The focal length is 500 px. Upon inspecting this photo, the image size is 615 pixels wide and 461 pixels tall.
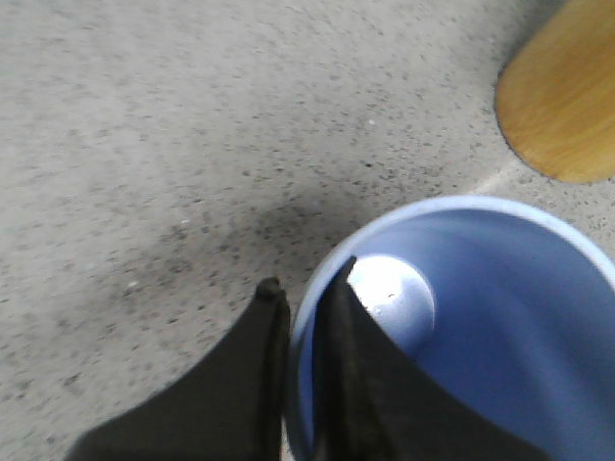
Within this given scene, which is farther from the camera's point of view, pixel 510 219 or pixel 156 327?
pixel 156 327

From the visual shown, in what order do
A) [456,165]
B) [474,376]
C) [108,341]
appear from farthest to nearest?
[456,165]
[108,341]
[474,376]

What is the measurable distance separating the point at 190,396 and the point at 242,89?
20.5 centimetres

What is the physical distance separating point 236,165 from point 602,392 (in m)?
0.176

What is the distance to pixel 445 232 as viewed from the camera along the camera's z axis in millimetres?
155

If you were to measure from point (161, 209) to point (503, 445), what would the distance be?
0.202 meters

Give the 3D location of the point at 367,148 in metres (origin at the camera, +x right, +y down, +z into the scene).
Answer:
(0.030, -0.041, 0.251)

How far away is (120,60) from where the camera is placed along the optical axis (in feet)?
0.823

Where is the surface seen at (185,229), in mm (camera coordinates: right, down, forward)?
(-58, -1, 239)

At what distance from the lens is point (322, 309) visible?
0.369 feet

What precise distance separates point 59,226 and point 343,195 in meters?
0.134

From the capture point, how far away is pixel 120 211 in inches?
9.38

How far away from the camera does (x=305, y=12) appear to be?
26.2 centimetres

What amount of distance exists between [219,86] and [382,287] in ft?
0.438

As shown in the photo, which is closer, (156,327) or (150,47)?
(156,327)

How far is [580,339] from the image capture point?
0.129m

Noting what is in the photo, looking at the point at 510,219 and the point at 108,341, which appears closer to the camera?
the point at 510,219

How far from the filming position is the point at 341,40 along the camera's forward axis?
0.853ft

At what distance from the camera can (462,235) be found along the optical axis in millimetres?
151

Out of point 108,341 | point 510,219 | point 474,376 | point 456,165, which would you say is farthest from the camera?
point 456,165

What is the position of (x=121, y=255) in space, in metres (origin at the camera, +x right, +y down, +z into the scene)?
(-0.086, 0.011, 0.235)

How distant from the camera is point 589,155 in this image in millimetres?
220

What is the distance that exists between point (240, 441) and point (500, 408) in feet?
0.378
